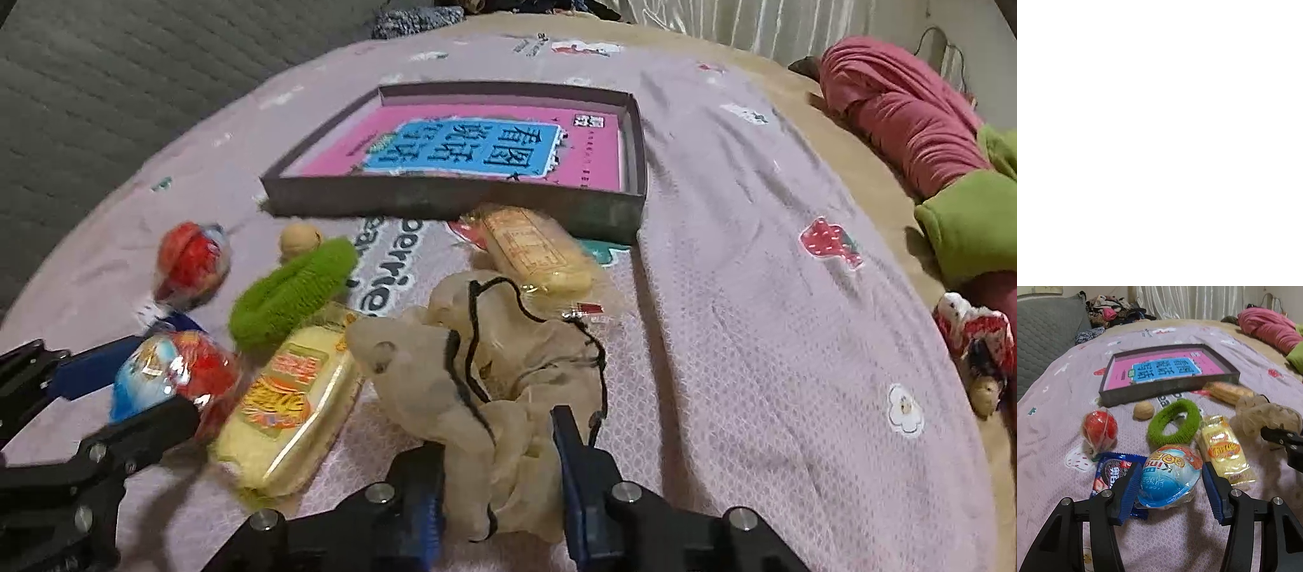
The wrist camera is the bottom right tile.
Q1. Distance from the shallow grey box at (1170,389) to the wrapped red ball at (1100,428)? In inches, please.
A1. ~6.5 inches

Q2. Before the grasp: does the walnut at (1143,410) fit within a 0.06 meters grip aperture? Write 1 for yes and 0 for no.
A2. 1

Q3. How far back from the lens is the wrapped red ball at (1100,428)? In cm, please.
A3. 15.6 centimeters or so.

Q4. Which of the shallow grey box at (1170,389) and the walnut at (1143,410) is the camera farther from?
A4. The shallow grey box is farther.

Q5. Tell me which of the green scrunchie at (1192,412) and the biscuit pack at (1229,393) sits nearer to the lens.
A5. The green scrunchie is nearer.

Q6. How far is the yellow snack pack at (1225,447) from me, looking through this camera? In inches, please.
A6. 5.9 inches or so.

